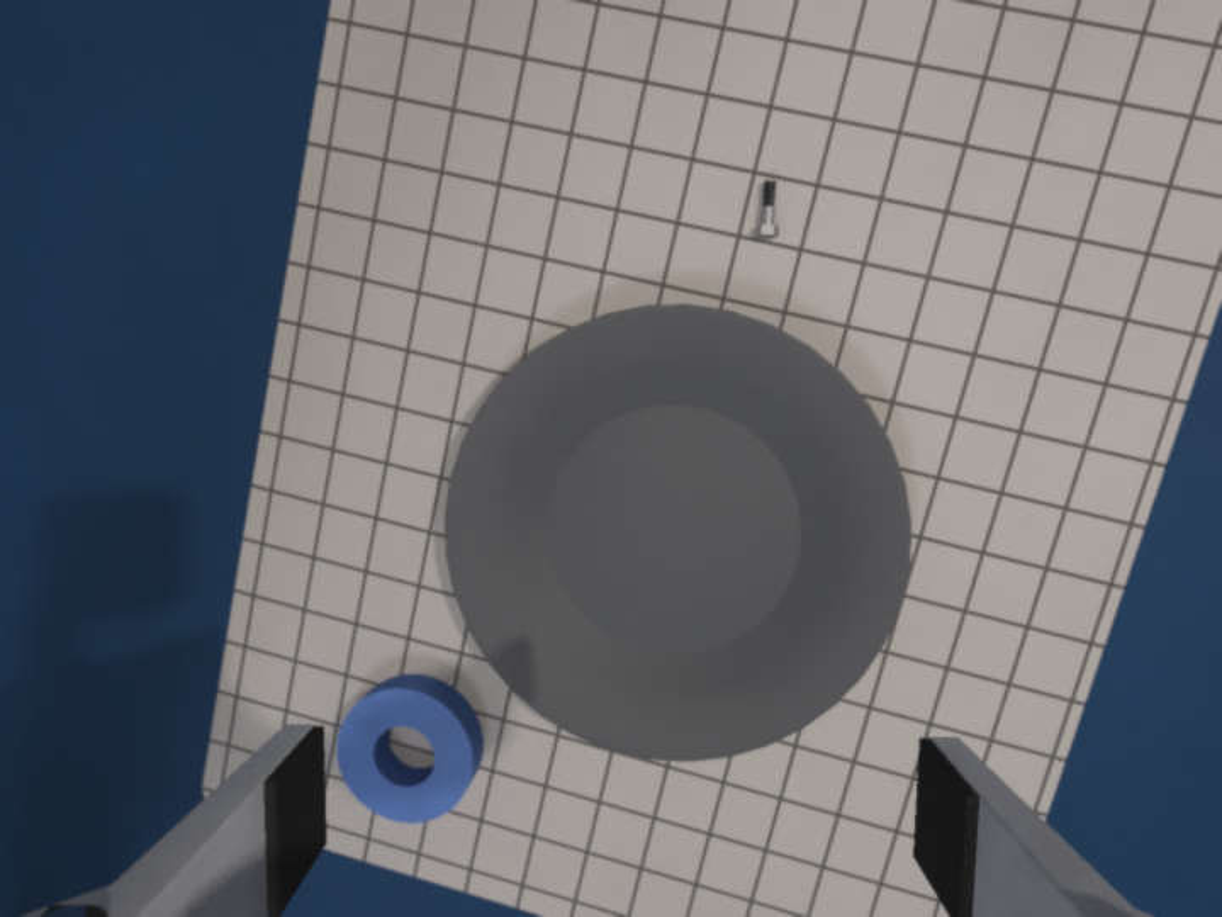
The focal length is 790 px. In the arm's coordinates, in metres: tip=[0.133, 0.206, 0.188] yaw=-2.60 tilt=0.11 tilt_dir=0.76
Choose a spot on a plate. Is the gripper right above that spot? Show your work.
Plate: pixel (678, 532)
Spot straight below the gripper: (679, 518)
Gap right in the image: about -0.001 m
Gap up in the image: about -0.007 m
Image right, in the arm's axes = (cos(yaw), sin(yaw)) = (cos(-2.60), sin(-2.60)) = (-0.857, -0.516)
Image up, in the arm's axes = (-sin(yaw), cos(yaw)) = (0.516, -0.857)
Move = gap right * image right + gap up * image up = -0.001 * (-0.857, -0.516) + (-0.007) * (0.516, -0.857) = (-0.003, 0.007) m
New position = tip + move = (0.133, 0.206) + (-0.003, 0.007) = (0.130, 0.213) m
Distance to move = sqrt((-0.003)^2 + 0.007^2) = 0.008 m
Lined up (within 0.02 m)? 0.008 < 0.02, so yes
